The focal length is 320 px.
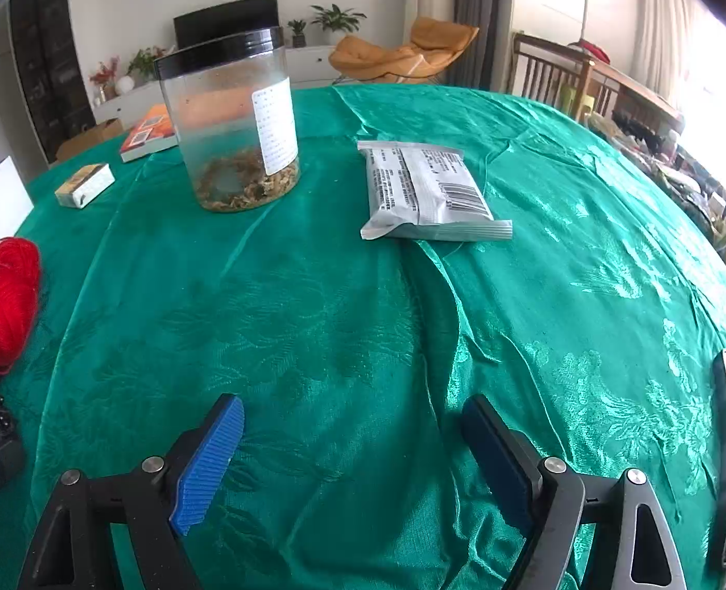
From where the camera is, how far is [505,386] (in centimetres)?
11.9

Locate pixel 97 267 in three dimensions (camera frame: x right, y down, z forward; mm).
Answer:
(-185, -22, 166)

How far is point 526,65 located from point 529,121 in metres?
1.94

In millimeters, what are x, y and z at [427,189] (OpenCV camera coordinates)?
(37, -61, 175)

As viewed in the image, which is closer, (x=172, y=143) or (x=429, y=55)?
(x=172, y=143)

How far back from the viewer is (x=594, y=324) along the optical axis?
14.2 cm

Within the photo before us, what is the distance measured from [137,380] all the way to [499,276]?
0.19 metres

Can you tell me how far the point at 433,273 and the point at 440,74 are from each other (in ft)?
8.79

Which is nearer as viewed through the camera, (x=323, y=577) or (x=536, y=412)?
(x=323, y=577)

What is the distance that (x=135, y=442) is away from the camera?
0.321 feet

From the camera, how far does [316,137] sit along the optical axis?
277mm

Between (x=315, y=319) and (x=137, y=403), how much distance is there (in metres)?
0.09

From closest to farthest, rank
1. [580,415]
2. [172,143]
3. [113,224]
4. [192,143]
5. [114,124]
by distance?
[580,415] < [192,143] < [113,224] < [172,143] < [114,124]

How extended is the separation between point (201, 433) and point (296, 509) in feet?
0.14

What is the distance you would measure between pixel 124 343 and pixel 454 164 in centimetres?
23.4

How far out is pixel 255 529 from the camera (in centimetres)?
8.3

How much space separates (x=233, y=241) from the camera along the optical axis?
178mm

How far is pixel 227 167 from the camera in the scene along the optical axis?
6.91 inches

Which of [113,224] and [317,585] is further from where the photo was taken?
[113,224]

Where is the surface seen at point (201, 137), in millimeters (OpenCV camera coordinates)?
(-95, -96, 157)

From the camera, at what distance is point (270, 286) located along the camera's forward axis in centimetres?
15.4

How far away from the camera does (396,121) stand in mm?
311

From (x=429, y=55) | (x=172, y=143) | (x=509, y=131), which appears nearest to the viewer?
(x=172, y=143)
